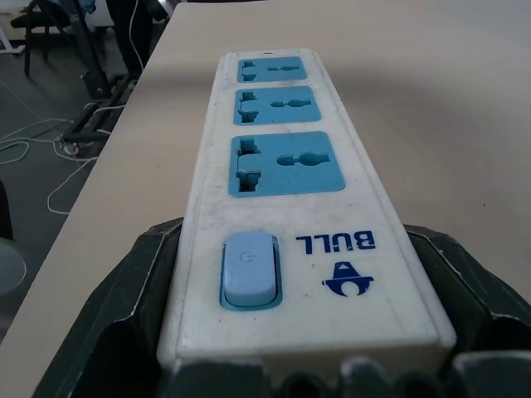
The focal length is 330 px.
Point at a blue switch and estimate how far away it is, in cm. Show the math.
Position in the image: (247, 278)
Opposite edges: (249, 231), (249, 306)
Span in the image = 306 − 231 = 75 px
True span ≈ 1.6 cm
Distance = focal length × true span ÷ span in the image = 330 × 1.6 ÷ 75 = 7.0 cm
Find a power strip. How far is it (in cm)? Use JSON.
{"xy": [292, 220], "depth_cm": 7.9}
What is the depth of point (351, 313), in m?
0.062
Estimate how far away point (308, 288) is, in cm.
6.6
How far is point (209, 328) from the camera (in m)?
0.060
